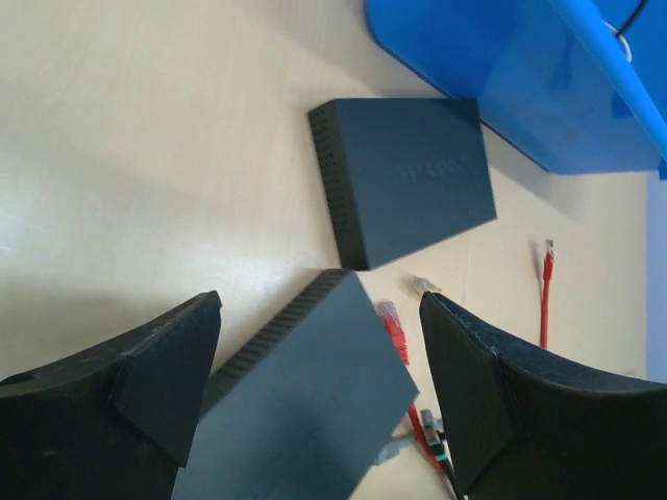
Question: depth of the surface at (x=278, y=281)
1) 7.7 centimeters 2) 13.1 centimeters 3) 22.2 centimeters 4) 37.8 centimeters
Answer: 3) 22.2 centimeters

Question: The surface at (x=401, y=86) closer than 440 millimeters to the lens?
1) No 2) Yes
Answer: 2) Yes

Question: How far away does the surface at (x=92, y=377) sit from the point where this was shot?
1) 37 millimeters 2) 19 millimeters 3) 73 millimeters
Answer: 3) 73 millimeters

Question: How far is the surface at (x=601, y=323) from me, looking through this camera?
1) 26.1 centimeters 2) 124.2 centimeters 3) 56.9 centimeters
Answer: 3) 56.9 centimeters

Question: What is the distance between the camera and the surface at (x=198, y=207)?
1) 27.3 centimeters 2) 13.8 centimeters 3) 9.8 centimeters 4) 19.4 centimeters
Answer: 4) 19.4 centimeters

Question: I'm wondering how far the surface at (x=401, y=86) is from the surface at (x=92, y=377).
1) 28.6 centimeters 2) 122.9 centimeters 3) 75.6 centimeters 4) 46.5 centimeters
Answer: 1) 28.6 centimeters

